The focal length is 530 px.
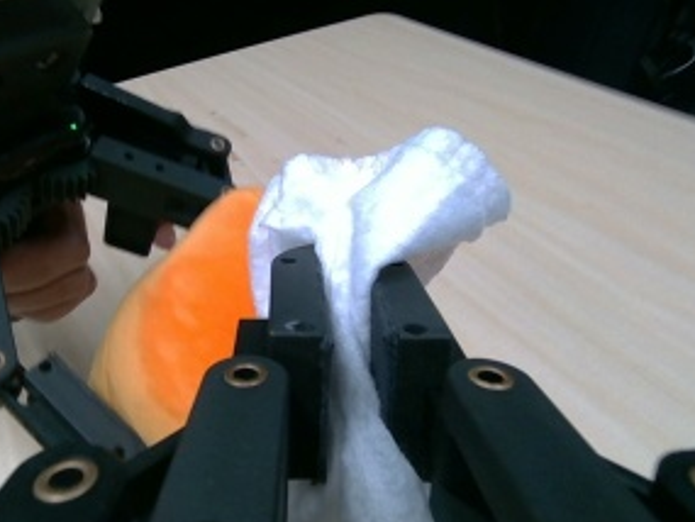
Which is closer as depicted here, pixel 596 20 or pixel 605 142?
pixel 605 142

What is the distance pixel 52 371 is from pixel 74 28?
86 mm

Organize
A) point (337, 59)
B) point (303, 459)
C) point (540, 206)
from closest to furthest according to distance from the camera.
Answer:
1. point (303, 459)
2. point (540, 206)
3. point (337, 59)

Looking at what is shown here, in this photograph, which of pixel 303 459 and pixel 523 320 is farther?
pixel 523 320

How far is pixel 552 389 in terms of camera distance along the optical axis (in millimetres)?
260

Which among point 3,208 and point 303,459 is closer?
point 303,459

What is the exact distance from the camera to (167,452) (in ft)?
0.208

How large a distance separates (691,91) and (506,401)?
185.6cm

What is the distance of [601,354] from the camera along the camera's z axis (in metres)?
0.277

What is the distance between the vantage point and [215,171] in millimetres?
179

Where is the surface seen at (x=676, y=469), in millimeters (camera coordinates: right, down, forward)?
(33, 21, 58)

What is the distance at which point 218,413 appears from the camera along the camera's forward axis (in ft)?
0.194

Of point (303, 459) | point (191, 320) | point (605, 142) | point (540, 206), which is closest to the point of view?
point (303, 459)

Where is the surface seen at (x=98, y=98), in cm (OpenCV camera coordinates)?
(-8.0, -5.3, 16.2)

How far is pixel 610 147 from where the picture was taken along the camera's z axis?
0.433 m

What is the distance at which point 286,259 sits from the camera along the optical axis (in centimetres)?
9.3

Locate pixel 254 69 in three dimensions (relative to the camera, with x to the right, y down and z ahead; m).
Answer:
(-0.095, -0.195, 0.530)

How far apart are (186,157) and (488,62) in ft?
1.515

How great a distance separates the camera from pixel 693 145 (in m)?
0.440

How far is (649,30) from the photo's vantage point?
1354 millimetres

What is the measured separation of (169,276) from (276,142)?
33.2 centimetres

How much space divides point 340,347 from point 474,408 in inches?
1.19

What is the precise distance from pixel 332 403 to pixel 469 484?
0.026 metres
